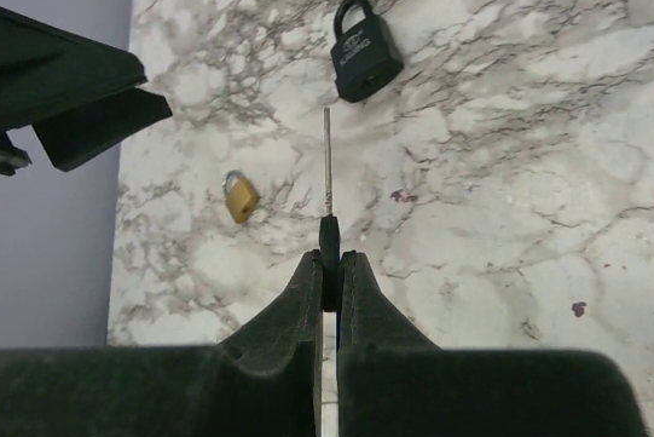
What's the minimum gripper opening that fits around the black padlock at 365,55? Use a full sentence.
The physical width of the black padlock at 365,55 comes out to 5.3 cm.

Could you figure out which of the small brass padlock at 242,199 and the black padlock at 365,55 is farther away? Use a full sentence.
As for the small brass padlock at 242,199 and the black padlock at 365,55, the farther away is the small brass padlock.

